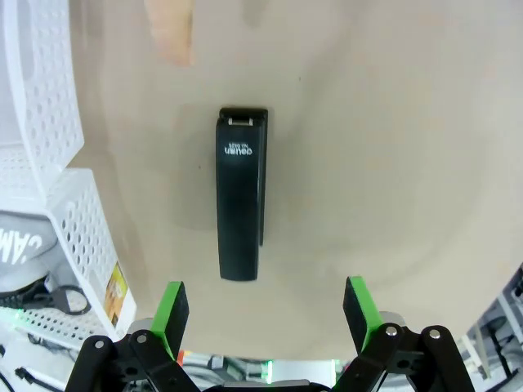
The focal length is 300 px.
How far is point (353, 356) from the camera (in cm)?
38.6
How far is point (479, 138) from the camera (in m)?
0.20
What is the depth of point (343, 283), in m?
0.29
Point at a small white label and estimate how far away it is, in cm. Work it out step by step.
Pixel: (237, 149)
Endpoints: (225, 149), (251, 149)
Span in the image = 251 - 225 = 26 px
Real span ~ 1.5 cm
Depth = focal length * real span / span in the image = 300 * 1.5 / 26 = 17.3 cm
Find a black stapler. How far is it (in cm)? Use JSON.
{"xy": [240, 126], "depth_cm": 16.8}
